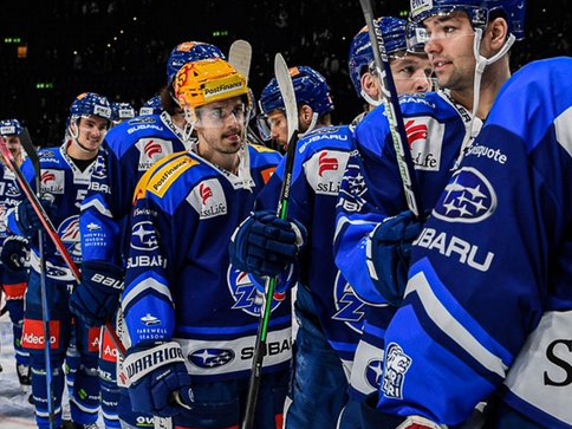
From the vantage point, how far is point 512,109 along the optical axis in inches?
48.1

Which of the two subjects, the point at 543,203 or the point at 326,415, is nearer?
the point at 543,203

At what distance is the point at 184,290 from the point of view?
2790mm

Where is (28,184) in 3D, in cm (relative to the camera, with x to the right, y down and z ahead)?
(-124, -15, 480)

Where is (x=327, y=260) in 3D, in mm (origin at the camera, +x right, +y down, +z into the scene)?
(116, 123, 2495)

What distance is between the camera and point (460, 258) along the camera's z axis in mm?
1198

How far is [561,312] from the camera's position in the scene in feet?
4.00

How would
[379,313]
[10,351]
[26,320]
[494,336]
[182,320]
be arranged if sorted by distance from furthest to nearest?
[10,351] > [26,320] > [182,320] > [379,313] > [494,336]

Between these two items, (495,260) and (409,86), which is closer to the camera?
(495,260)

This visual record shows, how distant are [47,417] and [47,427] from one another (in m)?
0.05

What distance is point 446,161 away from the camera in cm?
204

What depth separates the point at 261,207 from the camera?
2.81 m

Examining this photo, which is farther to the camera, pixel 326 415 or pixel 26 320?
pixel 26 320

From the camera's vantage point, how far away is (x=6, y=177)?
6.71 metres

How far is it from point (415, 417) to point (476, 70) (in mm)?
1091

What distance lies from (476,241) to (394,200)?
2.92ft

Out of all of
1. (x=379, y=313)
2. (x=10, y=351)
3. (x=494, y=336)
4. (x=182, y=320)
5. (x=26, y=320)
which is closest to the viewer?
(x=494, y=336)

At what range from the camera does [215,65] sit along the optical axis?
2.84m

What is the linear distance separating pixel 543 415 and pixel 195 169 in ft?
5.63

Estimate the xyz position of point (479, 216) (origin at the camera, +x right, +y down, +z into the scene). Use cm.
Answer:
(25, 0, 120)

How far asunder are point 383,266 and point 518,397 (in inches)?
21.8

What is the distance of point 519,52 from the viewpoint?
51.4ft

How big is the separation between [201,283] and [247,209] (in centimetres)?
25
